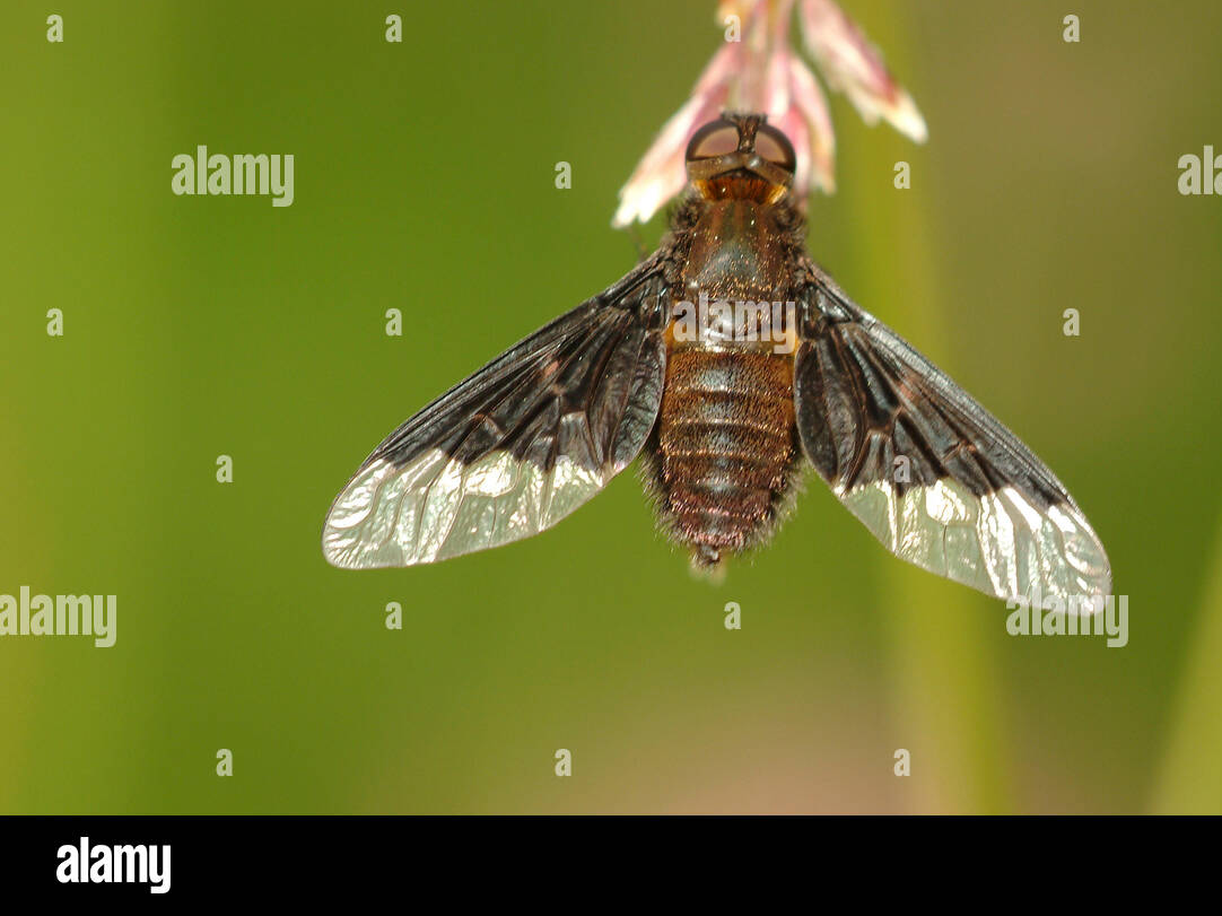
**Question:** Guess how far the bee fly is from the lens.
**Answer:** It's 1.7 inches away.

